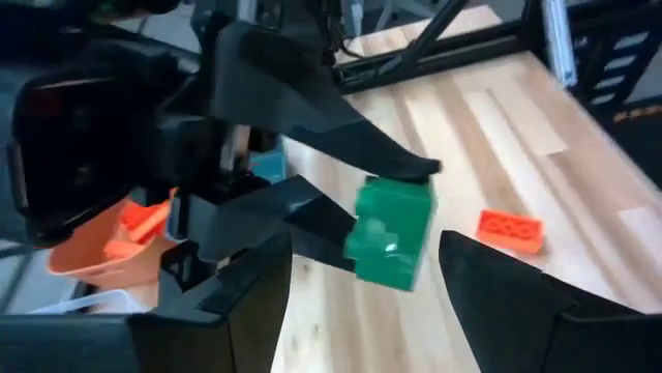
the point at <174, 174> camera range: 131 millimeters
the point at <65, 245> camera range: 432 millimeters
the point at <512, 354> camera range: 70 millimeters
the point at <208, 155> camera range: 141 millimeters
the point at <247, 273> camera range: 75 millimeters
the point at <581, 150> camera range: 434 millimeters
